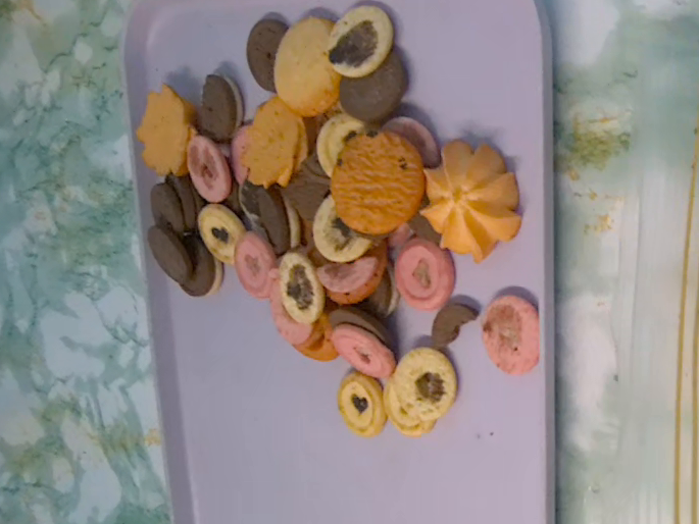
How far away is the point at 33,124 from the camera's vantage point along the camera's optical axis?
554mm

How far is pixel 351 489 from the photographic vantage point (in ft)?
1.191

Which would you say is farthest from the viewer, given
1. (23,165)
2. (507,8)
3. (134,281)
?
(23,165)

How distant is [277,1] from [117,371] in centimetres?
26.1

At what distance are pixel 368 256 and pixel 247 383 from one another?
130 millimetres

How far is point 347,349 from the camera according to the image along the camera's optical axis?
33.2 cm

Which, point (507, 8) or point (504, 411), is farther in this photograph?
point (504, 411)

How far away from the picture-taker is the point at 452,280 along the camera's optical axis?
0.984ft

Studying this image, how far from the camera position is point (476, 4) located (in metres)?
0.276

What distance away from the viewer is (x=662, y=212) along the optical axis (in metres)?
0.225

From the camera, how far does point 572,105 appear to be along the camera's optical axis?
250mm

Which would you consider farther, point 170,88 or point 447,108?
point 170,88

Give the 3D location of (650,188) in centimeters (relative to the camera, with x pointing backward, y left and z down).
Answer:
(-22.8, -10.3, -2.6)

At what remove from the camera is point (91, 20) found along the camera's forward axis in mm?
488

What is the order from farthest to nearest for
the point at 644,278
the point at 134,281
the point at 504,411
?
1. the point at 134,281
2. the point at 504,411
3. the point at 644,278

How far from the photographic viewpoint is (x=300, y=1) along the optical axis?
1.154ft

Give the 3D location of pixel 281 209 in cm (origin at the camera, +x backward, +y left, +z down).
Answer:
(-35.5, 2.6, -2.2)

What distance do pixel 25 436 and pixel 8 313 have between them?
8.6 centimetres

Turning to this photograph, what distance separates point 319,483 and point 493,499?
112mm

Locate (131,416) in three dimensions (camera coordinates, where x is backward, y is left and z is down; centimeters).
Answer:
(-51.7, 12.4, 9.2)

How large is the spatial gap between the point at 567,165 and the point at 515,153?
0.023 meters

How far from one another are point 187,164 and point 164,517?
0.219 metres

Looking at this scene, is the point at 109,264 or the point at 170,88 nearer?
the point at 170,88
